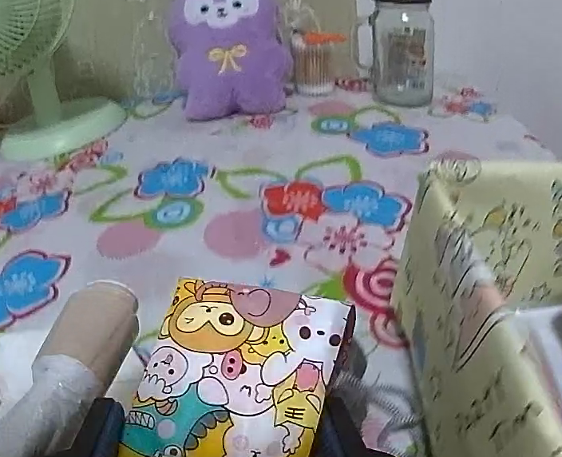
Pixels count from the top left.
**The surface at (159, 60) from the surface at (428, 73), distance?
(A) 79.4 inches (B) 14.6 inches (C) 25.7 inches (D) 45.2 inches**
B

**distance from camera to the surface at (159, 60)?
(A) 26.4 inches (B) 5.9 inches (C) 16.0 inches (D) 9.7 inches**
A

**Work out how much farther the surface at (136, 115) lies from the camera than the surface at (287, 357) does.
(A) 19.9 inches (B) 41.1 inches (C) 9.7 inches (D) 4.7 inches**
A

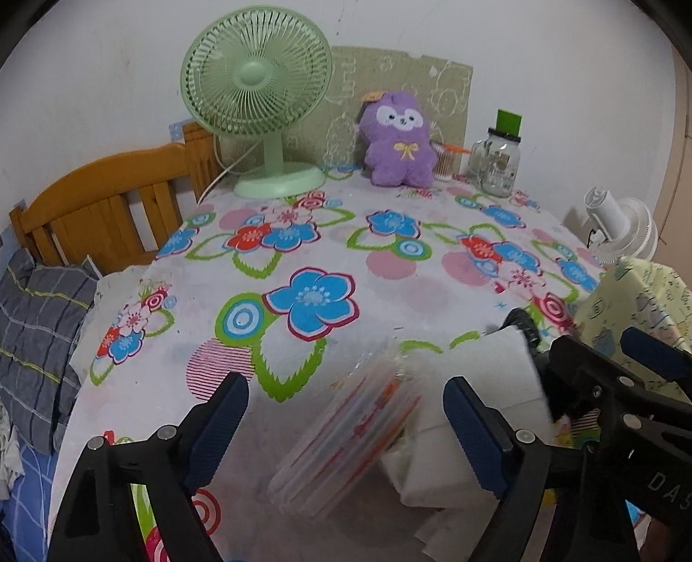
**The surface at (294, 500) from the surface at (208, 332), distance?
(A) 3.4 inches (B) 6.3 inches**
B

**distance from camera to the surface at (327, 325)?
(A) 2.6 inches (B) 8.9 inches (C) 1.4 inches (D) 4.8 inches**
B

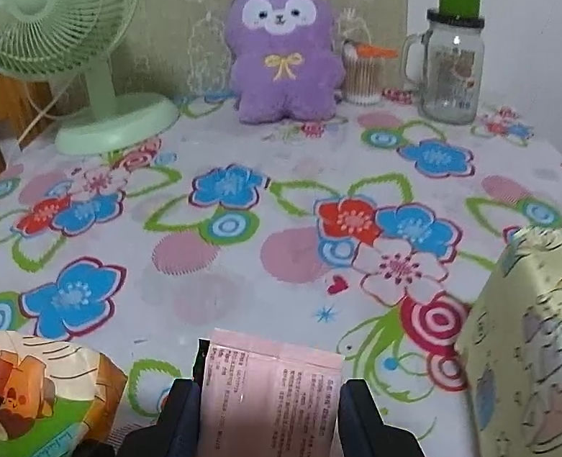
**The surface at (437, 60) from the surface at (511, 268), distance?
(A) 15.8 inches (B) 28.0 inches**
A

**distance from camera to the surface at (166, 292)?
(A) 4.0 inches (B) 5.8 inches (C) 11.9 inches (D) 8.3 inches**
C

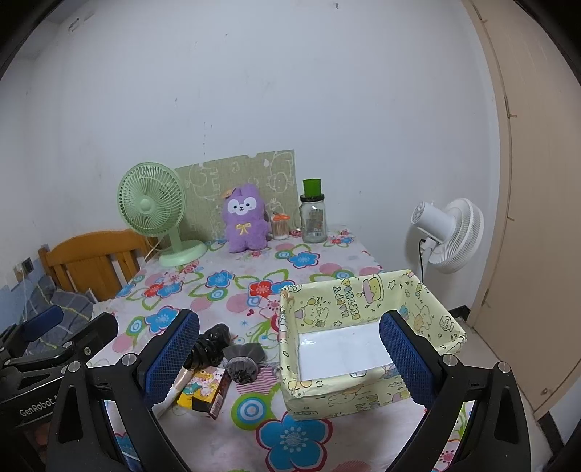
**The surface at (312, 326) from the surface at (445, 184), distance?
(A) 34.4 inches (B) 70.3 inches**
A

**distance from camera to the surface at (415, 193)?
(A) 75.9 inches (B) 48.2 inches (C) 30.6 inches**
C

